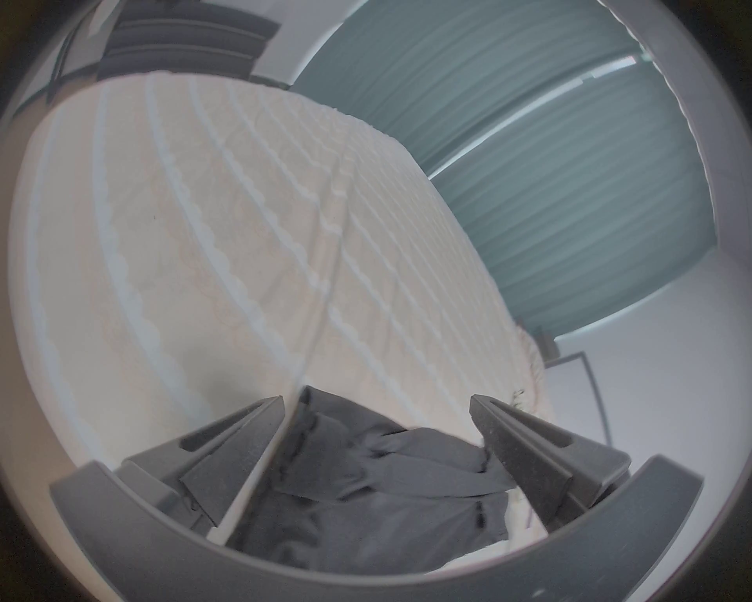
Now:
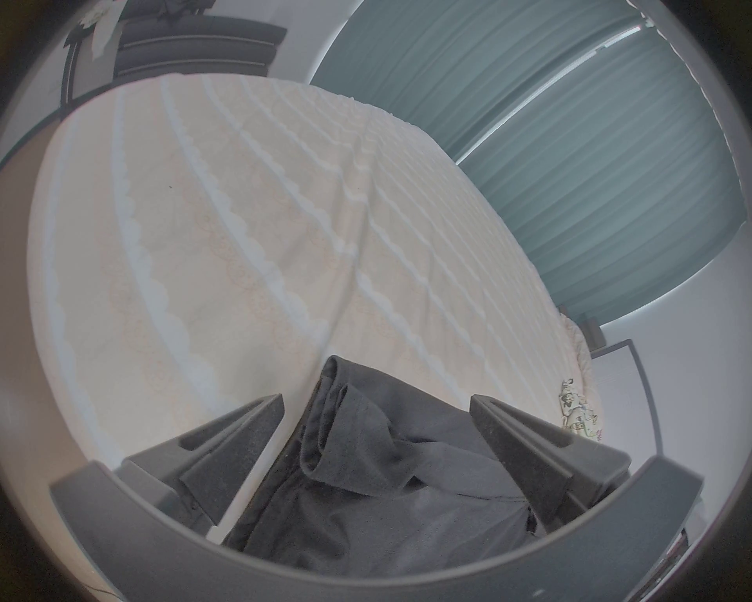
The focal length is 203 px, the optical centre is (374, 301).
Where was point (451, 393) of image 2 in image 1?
[405, 410]
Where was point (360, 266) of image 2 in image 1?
[331, 299]
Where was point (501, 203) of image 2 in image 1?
[469, 219]
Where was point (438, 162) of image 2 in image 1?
[412, 179]
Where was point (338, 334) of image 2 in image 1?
[311, 365]
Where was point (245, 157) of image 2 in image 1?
[227, 182]
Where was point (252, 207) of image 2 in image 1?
[234, 241]
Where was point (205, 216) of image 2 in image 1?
[190, 252]
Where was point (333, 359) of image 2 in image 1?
[307, 388]
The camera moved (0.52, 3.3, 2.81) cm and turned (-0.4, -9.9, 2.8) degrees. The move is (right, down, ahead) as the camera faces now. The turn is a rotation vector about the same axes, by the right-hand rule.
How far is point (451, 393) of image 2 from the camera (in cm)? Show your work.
Same point in image 1: (405, 410)
Lens distortion: too large to triangulate
Estimated depth: about 20.2 cm
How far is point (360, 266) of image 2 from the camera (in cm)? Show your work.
Same point in image 1: (331, 299)
Lens distortion: small
Without the rotation = (331, 299) rotated by (0.4, 9.9, -2.8) degrees = (367, 299)
Parallax in y = 299 - 266 = 33 px
Pixels from centre = 299 - 301 = -2 px
Depth = (focal length * move down - pixels from centre * move ahead) / parallax = (203 * 3.3 - (-2) * 2.81) / 33 = (669.9 - (-5.62)) / 33 = 675.52 / 33 = 20.5 cm
